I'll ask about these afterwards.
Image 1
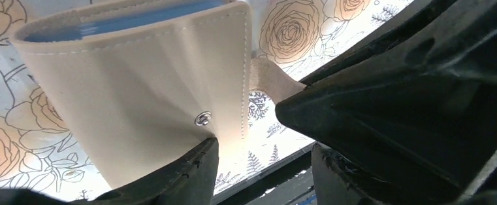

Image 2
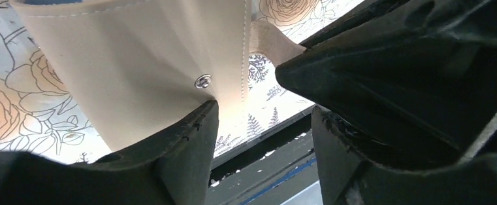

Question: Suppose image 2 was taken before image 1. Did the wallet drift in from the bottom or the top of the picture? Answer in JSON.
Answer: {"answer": "the top"}

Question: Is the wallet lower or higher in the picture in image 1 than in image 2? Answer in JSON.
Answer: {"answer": "lower"}

